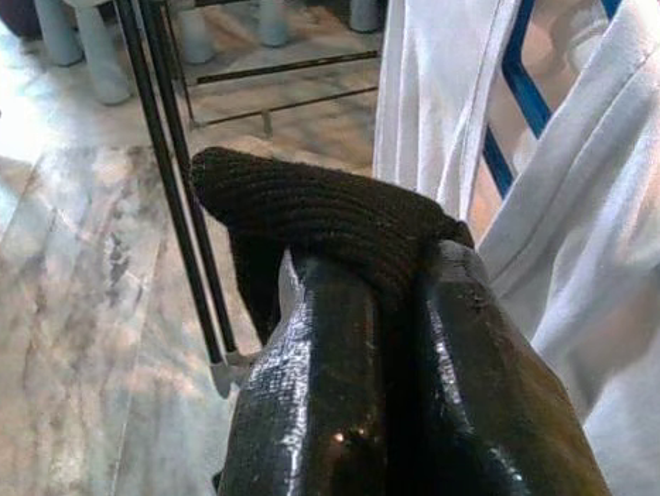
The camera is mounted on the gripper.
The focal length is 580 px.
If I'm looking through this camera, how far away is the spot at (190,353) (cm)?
95.6 cm.
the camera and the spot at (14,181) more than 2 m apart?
No.
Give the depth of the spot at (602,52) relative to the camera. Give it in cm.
14.2 cm.
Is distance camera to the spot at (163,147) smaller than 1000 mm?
Yes.
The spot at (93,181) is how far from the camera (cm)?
121.8 cm.
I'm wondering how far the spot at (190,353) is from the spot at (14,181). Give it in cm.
60.0 cm.
